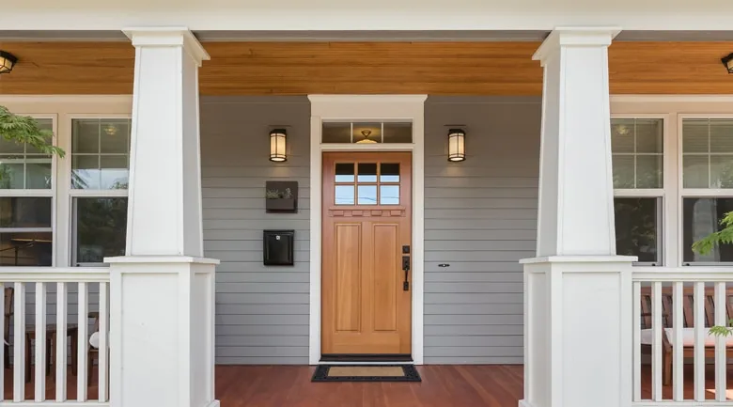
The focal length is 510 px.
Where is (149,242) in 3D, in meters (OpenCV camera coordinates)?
(-1.18, 0.21, 2.78)

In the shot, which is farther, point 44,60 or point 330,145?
point 330,145

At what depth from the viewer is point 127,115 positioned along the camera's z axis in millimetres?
4777

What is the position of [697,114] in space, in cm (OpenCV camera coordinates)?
(308, -83, 475)

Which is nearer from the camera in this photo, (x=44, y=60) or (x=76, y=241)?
(x=44, y=60)

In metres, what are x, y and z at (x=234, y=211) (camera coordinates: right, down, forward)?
(-1.24, 0.08, 4.78)

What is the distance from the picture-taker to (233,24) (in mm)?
2914

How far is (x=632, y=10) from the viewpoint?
2.88 metres

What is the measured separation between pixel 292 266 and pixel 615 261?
285 cm

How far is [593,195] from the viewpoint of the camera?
2.81 m

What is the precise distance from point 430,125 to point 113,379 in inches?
130

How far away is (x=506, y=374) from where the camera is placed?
4.38 meters

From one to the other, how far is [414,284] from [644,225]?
2.22 meters

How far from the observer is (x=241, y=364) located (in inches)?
185

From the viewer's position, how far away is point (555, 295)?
2740 mm

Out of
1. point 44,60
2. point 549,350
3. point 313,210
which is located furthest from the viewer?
point 313,210

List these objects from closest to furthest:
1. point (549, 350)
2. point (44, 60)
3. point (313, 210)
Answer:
point (549, 350), point (44, 60), point (313, 210)

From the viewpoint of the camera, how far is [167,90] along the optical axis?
2848mm

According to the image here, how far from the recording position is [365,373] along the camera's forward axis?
430 centimetres

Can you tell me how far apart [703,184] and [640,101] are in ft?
3.17

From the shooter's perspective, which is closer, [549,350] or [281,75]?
[549,350]

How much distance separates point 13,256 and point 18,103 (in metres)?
1.42

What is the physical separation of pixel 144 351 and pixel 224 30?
1.83 m
